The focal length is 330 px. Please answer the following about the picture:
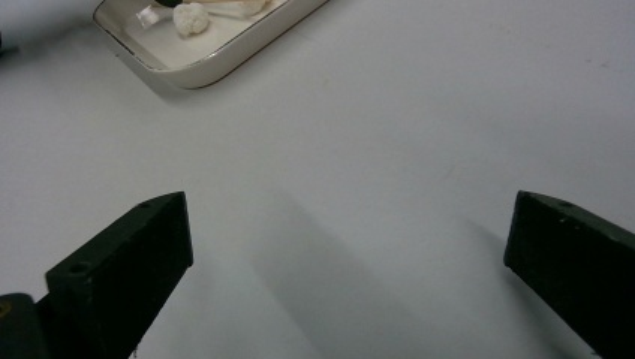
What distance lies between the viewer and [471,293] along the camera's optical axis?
0.314 ft

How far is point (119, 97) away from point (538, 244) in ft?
0.727

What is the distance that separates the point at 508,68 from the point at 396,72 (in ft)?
0.159

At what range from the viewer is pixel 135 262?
0.065m

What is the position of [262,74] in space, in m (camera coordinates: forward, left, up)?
(0.179, 0.030, 0.058)

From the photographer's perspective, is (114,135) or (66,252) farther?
(114,135)

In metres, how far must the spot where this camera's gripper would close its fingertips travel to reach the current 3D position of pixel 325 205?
0.013

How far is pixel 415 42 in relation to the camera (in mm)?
166

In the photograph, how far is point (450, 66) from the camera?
5.94 inches

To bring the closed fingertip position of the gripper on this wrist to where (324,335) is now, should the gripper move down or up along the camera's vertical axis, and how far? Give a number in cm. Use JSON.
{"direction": "down", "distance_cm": 4.1}

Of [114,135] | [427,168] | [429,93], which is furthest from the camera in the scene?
[114,135]

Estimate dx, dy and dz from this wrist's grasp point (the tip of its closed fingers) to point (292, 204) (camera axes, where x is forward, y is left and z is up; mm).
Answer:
(15, 18, -3)

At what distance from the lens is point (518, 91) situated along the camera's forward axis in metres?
0.134

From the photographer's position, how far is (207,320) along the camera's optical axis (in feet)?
0.355

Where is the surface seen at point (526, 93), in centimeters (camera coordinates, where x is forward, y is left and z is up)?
(13.3, -8.6, 3.5)

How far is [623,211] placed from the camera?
0.327 feet

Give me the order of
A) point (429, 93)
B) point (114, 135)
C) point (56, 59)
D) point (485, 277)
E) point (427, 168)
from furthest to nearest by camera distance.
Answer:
point (56, 59)
point (114, 135)
point (429, 93)
point (427, 168)
point (485, 277)

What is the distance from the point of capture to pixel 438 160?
124mm

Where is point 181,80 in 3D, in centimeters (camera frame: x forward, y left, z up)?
(17.5, 7.3, 5.3)

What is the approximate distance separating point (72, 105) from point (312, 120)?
0.540ft

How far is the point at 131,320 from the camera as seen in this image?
2.50 inches

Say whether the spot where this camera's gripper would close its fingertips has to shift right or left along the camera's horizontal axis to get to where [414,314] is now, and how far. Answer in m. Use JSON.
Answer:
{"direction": "right", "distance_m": 0.020}

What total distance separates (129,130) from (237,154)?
7.4 centimetres

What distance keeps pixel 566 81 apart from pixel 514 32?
0.039 metres

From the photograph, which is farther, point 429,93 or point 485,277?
point 429,93

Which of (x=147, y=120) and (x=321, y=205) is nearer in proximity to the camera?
(x=321, y=205)

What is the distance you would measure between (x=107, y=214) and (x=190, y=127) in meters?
0.056
